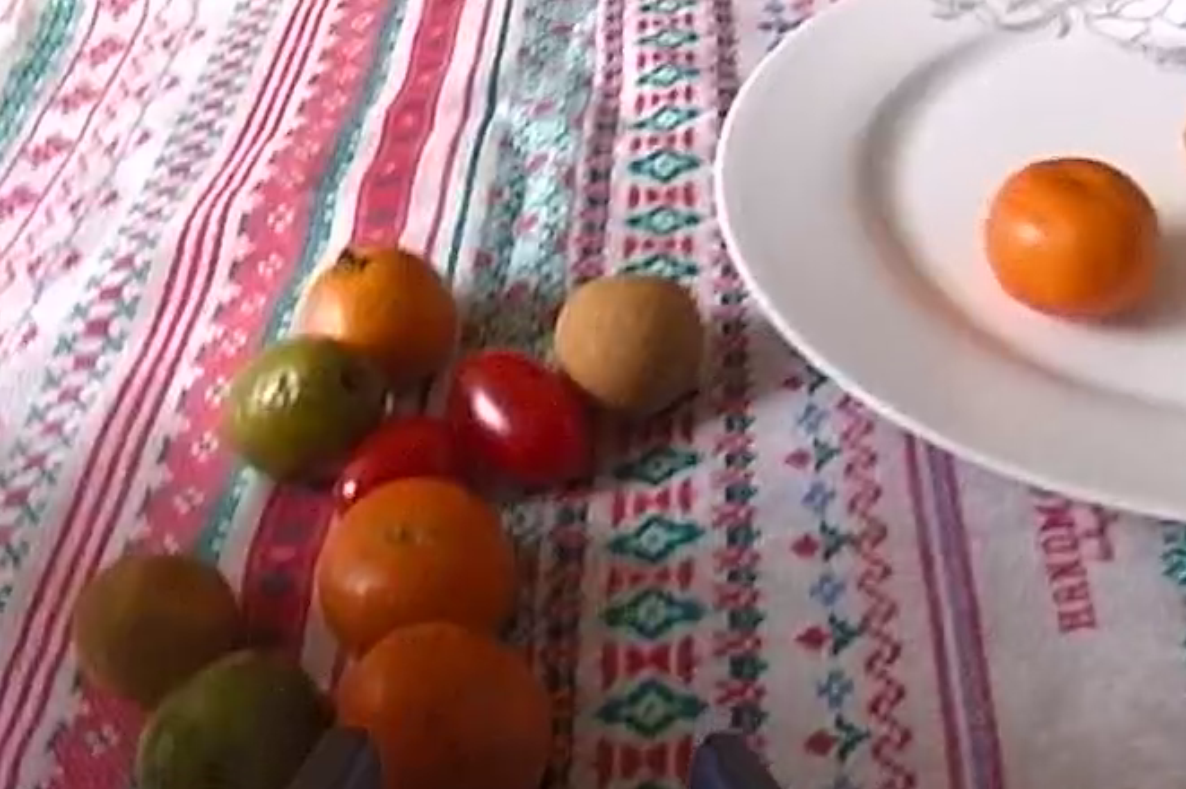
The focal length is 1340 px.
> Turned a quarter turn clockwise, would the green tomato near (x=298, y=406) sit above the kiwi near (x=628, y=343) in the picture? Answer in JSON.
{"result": "yes"}
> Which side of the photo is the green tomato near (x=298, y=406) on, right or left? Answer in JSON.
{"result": "left"}
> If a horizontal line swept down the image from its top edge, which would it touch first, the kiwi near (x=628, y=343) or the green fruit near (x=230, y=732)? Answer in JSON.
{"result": "the kiwi"}
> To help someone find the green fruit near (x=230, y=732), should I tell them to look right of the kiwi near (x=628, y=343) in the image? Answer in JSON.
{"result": "no"}
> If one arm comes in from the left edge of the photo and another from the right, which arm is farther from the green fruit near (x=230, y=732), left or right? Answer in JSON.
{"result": "right"}
